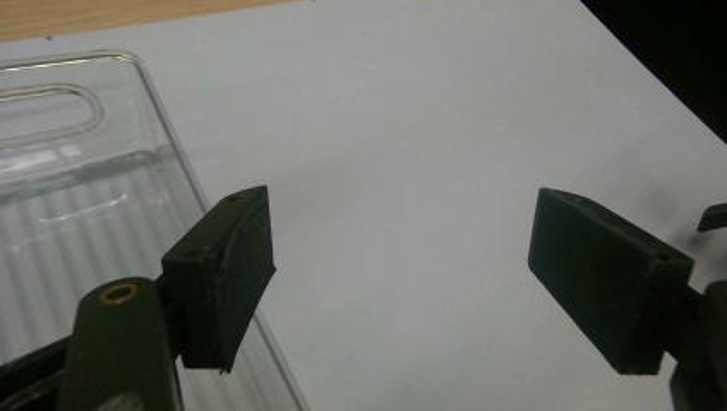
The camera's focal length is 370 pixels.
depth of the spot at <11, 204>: 19.5 cm.
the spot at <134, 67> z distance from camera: 17.0 cm.
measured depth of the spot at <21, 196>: 19.8 cm.
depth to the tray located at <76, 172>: 21.1 cm.
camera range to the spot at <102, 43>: 25.6 cm.
